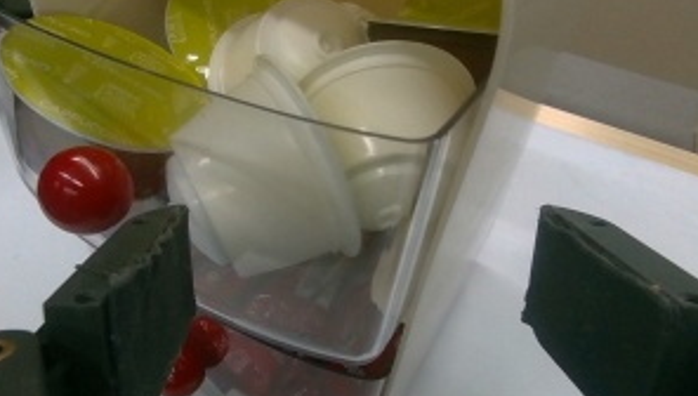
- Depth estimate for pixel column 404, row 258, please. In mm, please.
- Roughly 109 mm
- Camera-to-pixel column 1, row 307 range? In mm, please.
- Roughly 227 mm
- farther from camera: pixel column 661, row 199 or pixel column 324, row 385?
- Pixel column 661, row 199
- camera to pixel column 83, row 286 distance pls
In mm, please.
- Roughly 65 mm
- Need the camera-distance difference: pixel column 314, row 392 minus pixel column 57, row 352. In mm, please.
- Roughly 93 mm
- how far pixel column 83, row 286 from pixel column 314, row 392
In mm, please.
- Roughly 105 mm
